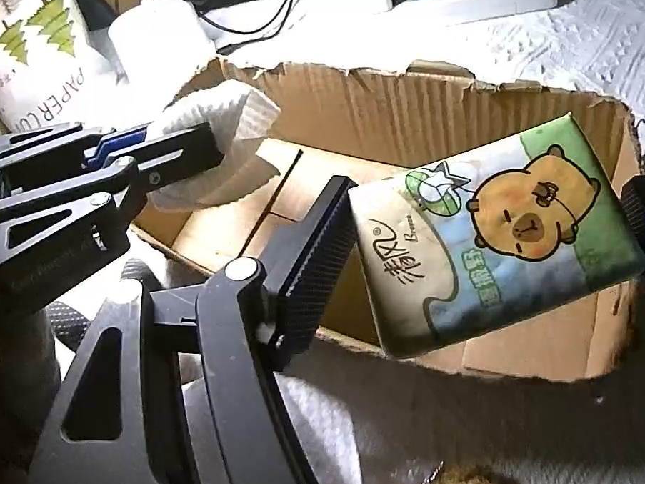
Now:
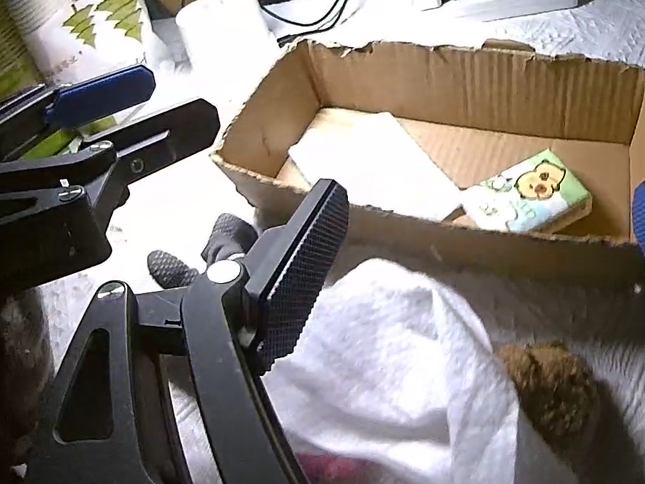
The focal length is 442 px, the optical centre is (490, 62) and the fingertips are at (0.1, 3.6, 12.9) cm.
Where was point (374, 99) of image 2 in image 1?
[295, 128]
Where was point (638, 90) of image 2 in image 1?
[616, 130]
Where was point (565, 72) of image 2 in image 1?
[515, 105]
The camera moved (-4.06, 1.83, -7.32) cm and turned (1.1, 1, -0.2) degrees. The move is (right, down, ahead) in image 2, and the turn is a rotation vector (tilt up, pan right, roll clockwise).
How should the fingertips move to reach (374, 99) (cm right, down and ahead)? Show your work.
In image 1: (295, 128)
Lens distortion: too large to triangulate
Estimated depth ≈ 33.7 cm
Right of the camera ≈ -9.1 cm
Down from the camera ≈ 2.9 cm
Offset = (right, down, depth) − fingertips = (-9.1, 2.9, 33.7) − (0.1, 3.6, 12.9) = (-9.2, -0.7, 20.8) cm
Would the fingertips close on that exact spot? no
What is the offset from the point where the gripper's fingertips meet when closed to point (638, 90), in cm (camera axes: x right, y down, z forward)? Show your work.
In image 1: (616, 130)
Lens distortion: small
Without the rotation = (616, 130) rotated by (-1.1, -1, 0.2) degrees = (608, 139)
Shift in y = 139 − 90 = 49 px
Pixels from centre = 139 − 62 = 77 px
Depth = (focal length × move down − pixels from centre × move ahead) / shift = (442 × 1.83 − 77 × (-7.32)) / 49 = (808.86 − (-563.64)) / 49 = 1372.5 / 49 = 28.0 cm
Right of the camera ≈ 9.8 cm
Down from the camera ≈ 1.9 cm
Offset = (right, down, depth) − fingertips = (9.8, 1.9, 28.0) − (0.1, 3.6, 12.9) = (9.7, -1.7, 15.1) cm
Would the fingertips close on that exact spot? no
